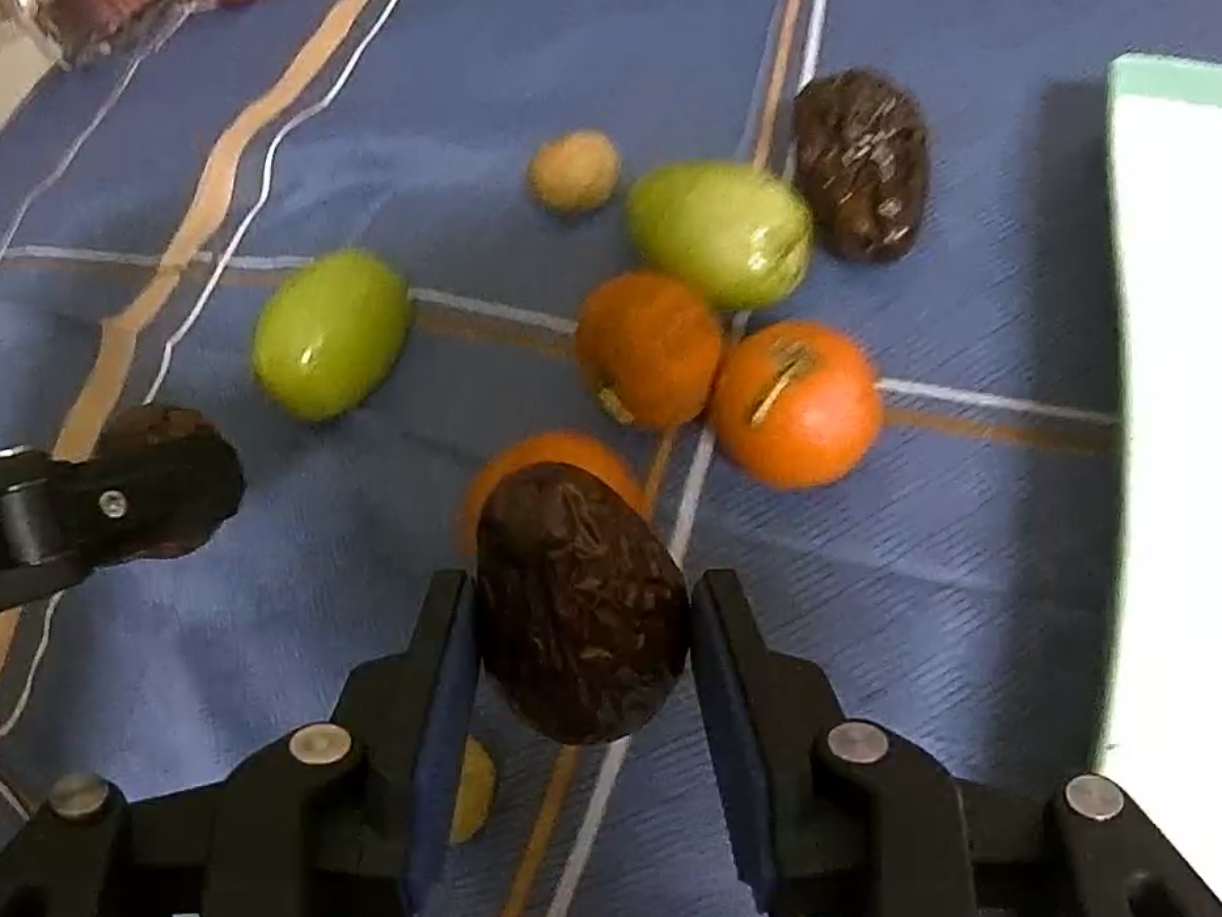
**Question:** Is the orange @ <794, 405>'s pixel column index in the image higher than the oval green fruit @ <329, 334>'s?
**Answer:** Yes.

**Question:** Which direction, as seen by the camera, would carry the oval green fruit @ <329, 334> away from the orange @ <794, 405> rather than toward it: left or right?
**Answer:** Left.

